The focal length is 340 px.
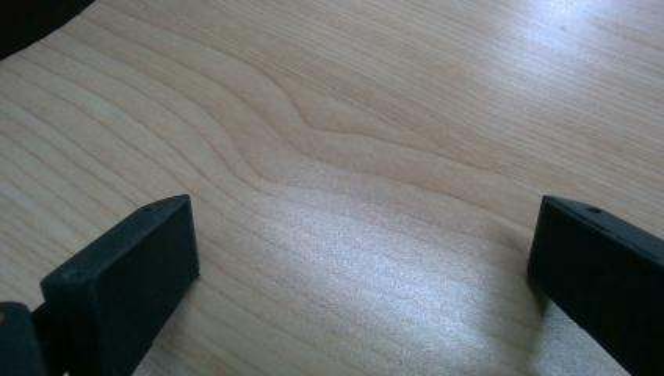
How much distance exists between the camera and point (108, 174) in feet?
0.362

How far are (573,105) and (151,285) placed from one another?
0.471 feet

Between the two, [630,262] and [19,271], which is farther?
[19,271]

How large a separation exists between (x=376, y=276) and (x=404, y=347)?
0.063 ft

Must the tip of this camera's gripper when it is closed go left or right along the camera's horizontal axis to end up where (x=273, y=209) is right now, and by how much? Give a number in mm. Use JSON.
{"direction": "left", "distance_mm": 27}

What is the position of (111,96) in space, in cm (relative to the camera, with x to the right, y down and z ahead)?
(-8.1, -3.4, 12.5)

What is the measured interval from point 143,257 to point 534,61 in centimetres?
14.7

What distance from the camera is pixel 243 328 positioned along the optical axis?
0.090 m

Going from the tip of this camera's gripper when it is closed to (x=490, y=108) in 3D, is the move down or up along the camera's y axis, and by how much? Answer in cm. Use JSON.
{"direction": "up", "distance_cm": 3.5}

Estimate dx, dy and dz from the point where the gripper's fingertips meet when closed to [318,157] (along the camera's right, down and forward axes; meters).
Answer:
(-0.013, -0.016, 0.001)

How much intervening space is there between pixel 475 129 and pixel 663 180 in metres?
0.060

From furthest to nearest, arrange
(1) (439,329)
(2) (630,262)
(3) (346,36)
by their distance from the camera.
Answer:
(3) (346,36) → (1) (439,329) → (2) (630,262)

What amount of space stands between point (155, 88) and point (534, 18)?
6.14 inches

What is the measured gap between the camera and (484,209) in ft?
0.344

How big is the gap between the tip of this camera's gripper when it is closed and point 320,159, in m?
0.020

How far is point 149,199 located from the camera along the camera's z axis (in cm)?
10.6

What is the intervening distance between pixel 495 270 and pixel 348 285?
0.042 m

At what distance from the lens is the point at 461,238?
101 millimetres

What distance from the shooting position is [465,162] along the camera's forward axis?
0.112 metres

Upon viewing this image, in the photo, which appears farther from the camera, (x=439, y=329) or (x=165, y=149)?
(x=165, y=149)

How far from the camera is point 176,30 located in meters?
0.140

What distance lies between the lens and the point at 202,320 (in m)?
0.091

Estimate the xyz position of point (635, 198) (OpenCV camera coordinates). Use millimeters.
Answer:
(95, 3, 106)

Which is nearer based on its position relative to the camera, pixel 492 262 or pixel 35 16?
pixel 492 262

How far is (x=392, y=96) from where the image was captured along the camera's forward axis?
124mm

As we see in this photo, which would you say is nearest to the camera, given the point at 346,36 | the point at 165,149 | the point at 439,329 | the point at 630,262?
the point at 630,262

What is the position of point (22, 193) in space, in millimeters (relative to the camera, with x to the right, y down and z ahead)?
(-98, 2, 107)
